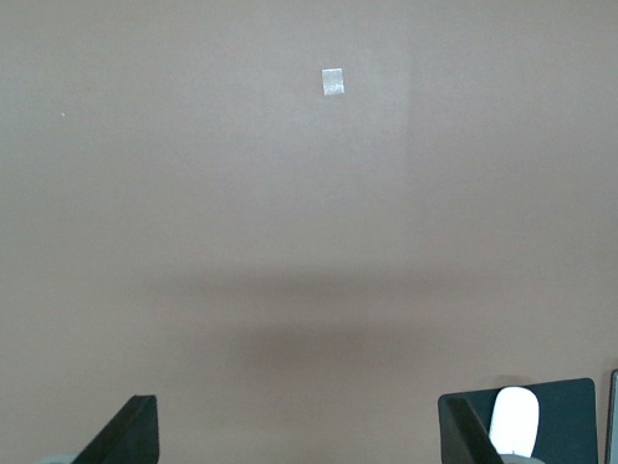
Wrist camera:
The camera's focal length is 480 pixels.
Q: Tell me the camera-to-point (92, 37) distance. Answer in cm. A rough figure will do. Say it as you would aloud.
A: fifty-eight centimetres
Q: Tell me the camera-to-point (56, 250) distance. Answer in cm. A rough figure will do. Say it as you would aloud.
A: sixty-two centimetres
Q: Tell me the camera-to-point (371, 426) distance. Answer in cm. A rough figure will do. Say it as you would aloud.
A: sixty-three centimetres
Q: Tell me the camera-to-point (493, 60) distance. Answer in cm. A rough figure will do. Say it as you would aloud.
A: fifty-six centimetres
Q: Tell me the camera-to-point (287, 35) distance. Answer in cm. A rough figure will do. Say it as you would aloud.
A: fifty-seven centimetres
